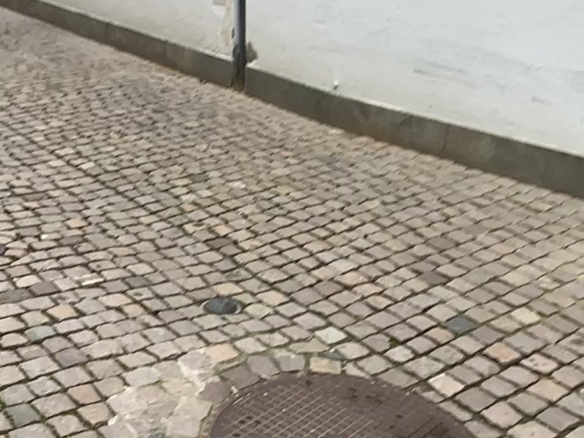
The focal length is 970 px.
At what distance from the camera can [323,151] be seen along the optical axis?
4904mm

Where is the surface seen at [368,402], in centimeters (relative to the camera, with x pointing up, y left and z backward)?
(-53, -22, -286)

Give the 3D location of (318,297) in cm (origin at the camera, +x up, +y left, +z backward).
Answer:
(-28, -9, -346)

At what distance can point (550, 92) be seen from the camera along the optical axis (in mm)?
4276

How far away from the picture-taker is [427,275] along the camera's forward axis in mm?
3626

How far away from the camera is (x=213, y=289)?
3.50 metres

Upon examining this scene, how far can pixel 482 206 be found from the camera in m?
4.22

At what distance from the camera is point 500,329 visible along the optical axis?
10.7ft

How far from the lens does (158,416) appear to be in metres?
2.70

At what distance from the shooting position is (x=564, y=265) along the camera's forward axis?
366 cm

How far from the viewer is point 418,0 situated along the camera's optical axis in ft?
15.5

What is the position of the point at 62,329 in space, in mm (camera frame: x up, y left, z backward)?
(-356, 737, -3111)
